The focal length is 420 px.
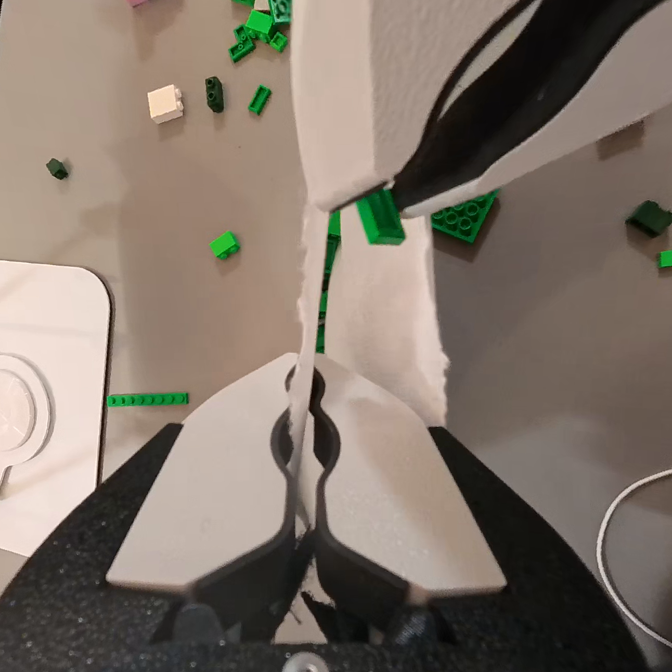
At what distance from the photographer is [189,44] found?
0.963 ft

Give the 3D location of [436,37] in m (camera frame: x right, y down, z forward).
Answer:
(0.010, -0.032, 0.052)

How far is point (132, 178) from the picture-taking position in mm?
296

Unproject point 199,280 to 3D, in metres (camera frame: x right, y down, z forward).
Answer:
(-0.094, -0.035, 0.283)

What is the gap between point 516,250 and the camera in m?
0.25

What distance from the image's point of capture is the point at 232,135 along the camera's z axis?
0.934 ft

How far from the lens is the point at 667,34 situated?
0.199 feet

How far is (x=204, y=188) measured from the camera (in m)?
0.29

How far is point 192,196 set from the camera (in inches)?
11.32

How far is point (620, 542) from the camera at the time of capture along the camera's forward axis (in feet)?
0.75

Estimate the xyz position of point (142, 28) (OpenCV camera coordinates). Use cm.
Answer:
(-13.3, -20.2, 30.1)

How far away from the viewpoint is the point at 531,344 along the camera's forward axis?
0.24 metres
